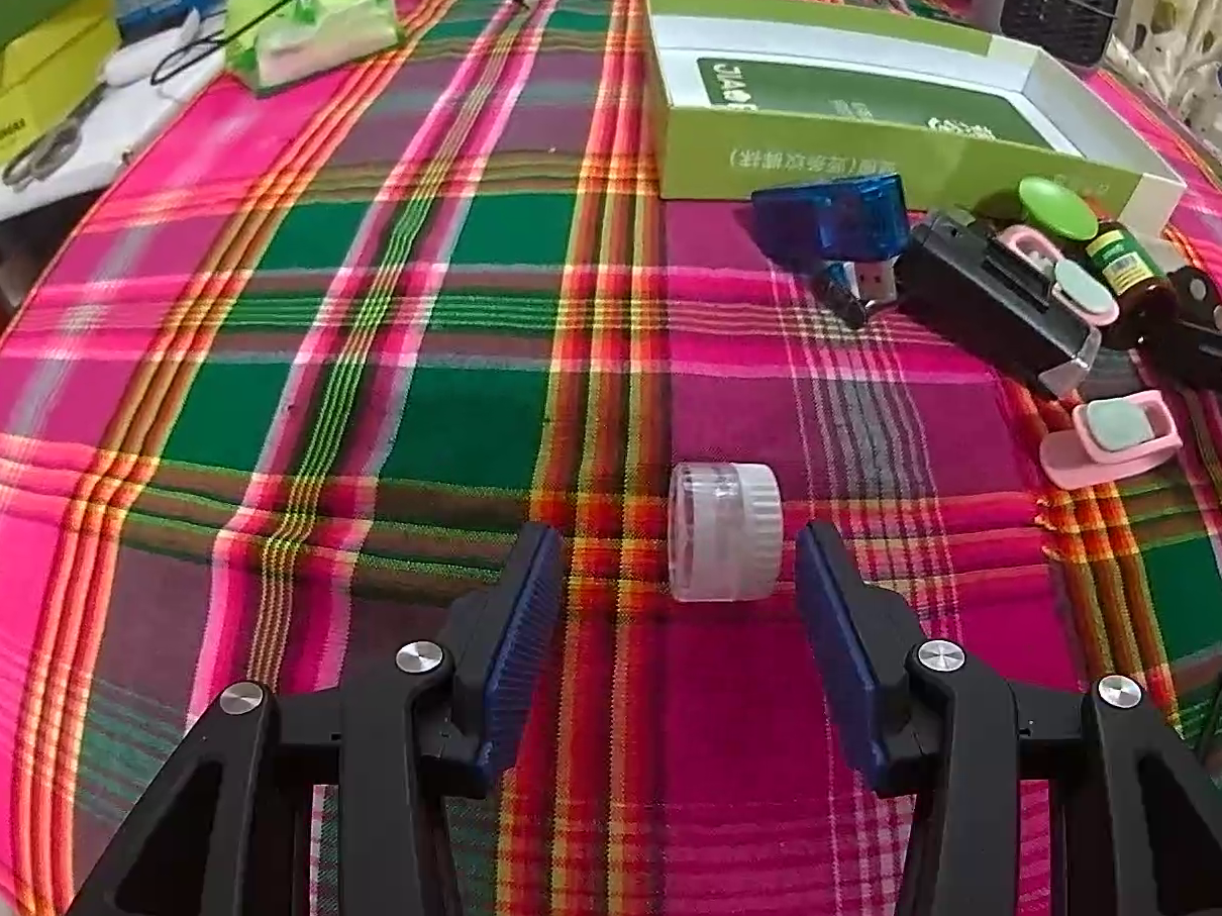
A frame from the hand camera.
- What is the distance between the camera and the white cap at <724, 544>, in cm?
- 10.6 cm
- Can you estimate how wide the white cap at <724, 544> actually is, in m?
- 0.020 m
